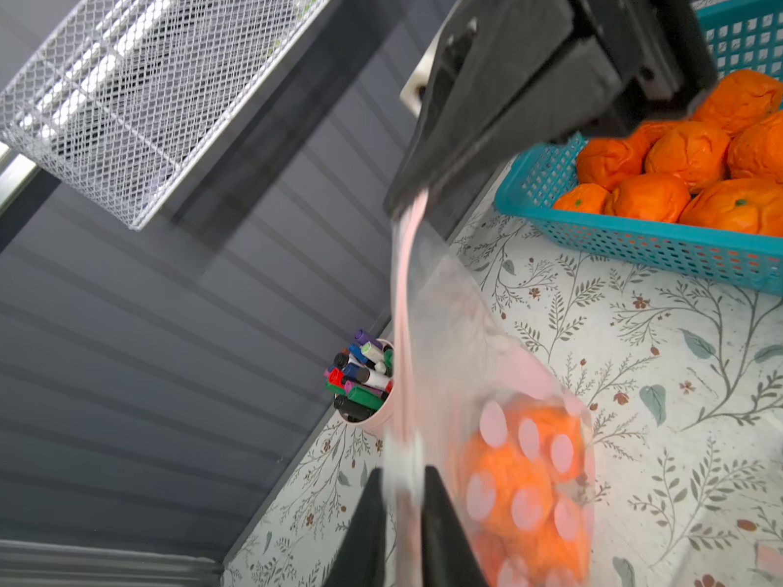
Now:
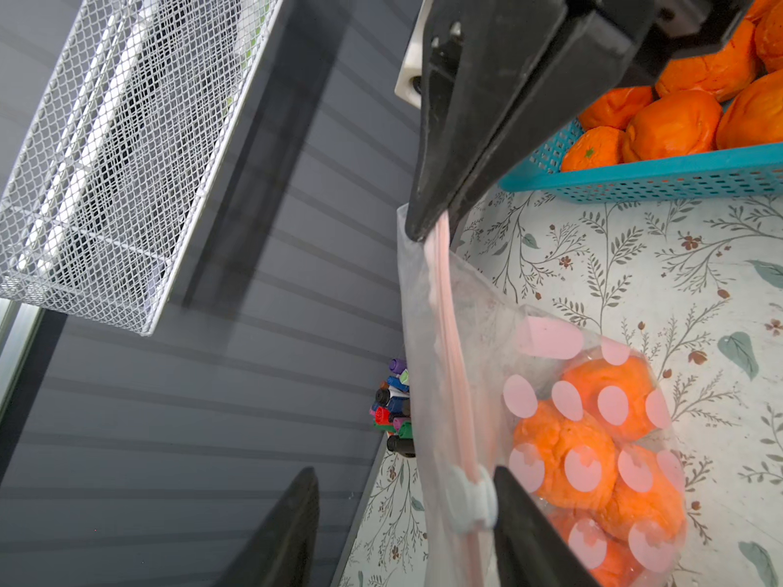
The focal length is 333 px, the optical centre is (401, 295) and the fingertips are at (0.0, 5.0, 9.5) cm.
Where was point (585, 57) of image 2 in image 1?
[580, 74]
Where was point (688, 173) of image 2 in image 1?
[651, 236]
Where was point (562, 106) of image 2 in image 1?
[554, 114]
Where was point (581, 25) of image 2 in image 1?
[581, 45]
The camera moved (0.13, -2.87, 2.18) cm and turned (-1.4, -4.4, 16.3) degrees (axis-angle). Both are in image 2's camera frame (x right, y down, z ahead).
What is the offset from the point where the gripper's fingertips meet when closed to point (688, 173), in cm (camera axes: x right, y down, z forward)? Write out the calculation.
Match in image 1: (651, 236)
Lens distortion: small, but non-square pixels can throw off triangulation
Estimated depth ≈ 22.2 cm
Right of the camera ≈ 19.2 cm
Down from the camera ≈ -7.7 cm
Offset = (right, down, depth) - fingertips = (19.2, -7.7, 22.2) - (0.0, 5.0, 9.5) = (19.2, -12.7, 12.7) cm
Would closing now pinch that exact spot? no
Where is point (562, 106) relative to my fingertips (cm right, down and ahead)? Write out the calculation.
Match in image 1: (554, 114)
Lens distortion: small
With the camera's turn undone = (554, 114) rotated by (1.4, 4.4, -16.3) degrees = (526, 56)
Shift in y = 56 - 106 = -50 px
Pixels from centre = 56 - 295 = -239 px
Depth = (focal length × move down - pixels from centre × move ahead) / shift = (333 × (-2.87) - (-239) × 2.18) / (-50) = (-955.71 - (-521.02)) / (-50) = -434.69 / (-50) = 8.7 cm
Right of the camera ≈ 4.2 cm
Down from the camera ≈ -4.6 cm
Offset = (right, down, depth) - fingertips = (4.2, -4.6, 8.7) - (0.0, 5.0, 9.5) = (4.2, -9.6, -0.8) cm
Would closing now pinch that exact spot? no
